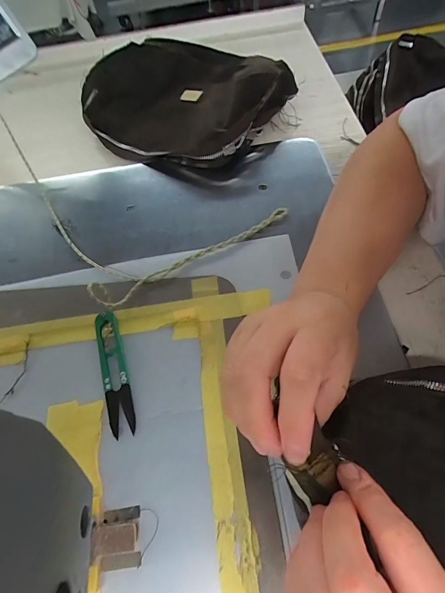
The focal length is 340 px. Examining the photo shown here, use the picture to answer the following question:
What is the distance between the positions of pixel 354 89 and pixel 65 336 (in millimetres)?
659

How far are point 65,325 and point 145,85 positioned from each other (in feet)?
1.193

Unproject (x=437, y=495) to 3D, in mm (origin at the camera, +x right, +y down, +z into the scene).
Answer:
(144, 133, 227)

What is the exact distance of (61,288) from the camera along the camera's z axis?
331 mm

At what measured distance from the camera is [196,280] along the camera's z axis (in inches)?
12.55

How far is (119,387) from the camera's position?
276 millimetres

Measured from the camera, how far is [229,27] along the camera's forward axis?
591 mm

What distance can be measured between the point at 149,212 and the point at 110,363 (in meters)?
0.173

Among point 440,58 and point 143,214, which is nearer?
point 143,214

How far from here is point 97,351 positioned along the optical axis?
0.964 feet

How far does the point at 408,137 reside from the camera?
0.293 metres

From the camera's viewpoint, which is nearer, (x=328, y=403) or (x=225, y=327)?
(x=328, y=403)

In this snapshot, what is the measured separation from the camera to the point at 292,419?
156 millimetres

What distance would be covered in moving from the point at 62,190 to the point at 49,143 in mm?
130

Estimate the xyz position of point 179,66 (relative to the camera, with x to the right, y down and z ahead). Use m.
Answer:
(-0.060, -0.325, 0.479)

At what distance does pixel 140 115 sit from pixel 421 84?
541 mm

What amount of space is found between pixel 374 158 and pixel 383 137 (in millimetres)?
29

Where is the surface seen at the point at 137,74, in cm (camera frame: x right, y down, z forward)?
(-11.9, -30.9, 47.2)

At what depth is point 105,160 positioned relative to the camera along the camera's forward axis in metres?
0.442

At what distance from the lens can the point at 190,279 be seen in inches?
12.63

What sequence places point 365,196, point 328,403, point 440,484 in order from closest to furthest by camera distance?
point 328,403
point 440,484
point 365,196

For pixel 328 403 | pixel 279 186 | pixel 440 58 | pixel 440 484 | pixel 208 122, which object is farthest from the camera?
pixel 440 58

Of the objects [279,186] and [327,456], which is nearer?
[327,456]
